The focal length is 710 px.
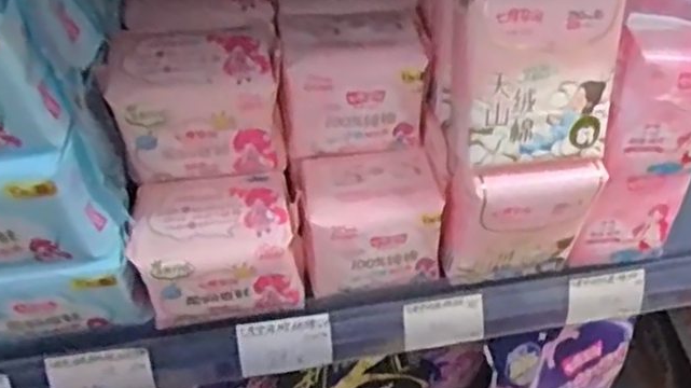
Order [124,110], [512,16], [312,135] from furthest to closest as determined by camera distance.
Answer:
[312,135]
[124,110]
[512,16]

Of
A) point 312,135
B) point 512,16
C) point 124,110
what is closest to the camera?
point 512,16

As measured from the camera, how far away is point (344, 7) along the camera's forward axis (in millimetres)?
545

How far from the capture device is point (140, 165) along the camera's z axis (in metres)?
0.499

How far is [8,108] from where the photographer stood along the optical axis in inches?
14.84

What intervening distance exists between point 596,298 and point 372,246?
0.660ft

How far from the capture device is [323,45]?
49.7 cm

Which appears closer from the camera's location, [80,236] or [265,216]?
[80,236]

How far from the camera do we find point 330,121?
1.679 feet

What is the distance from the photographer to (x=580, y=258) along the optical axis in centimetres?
55.4

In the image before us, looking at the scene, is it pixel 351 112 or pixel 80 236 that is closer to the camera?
pixel 80 236

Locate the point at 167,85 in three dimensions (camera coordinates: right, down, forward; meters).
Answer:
(-0.109, -0.066, 0.470)

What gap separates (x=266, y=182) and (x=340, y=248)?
69mm

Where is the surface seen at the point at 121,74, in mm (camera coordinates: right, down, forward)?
(-138, -72, 473)

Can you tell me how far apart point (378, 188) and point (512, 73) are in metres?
0.131

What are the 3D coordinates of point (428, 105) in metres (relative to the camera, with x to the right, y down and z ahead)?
(0.063, -0.065, 0.532)

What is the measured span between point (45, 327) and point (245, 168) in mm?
169

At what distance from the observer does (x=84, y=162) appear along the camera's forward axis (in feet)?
1.438

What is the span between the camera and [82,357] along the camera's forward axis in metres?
0.511

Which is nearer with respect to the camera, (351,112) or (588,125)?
(588,125)

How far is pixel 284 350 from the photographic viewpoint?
0.534m

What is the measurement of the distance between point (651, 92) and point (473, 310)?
21.0 centimetres

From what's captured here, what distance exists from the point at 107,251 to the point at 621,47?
350 millimetres
